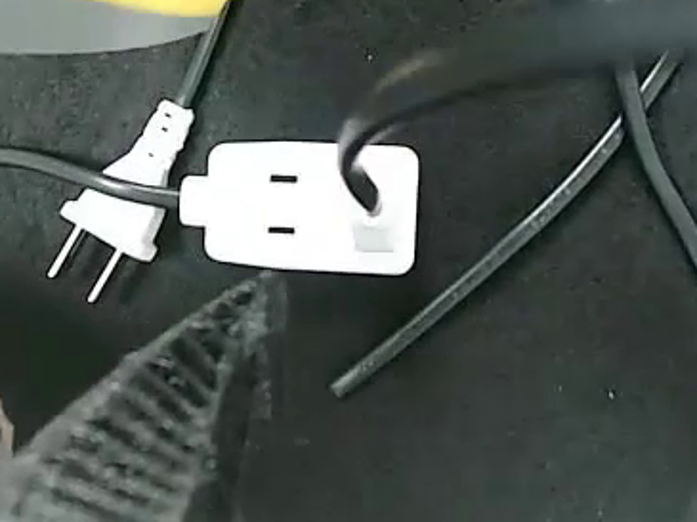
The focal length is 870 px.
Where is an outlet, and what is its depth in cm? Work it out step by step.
Location: (295, 209)
Edges: (179, 200), (416, 212)
Span in the image = √((416 − 179)² + (212 − 200)²) = 237 px
Actual span ≈ 5.7 cm
Depth = focal length × actual span ÷ span in the image = 870 × 5.7 ÷ 237 = 20.9 cm
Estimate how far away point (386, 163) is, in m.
0.199
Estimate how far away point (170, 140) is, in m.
0.219
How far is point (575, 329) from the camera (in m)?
0.211
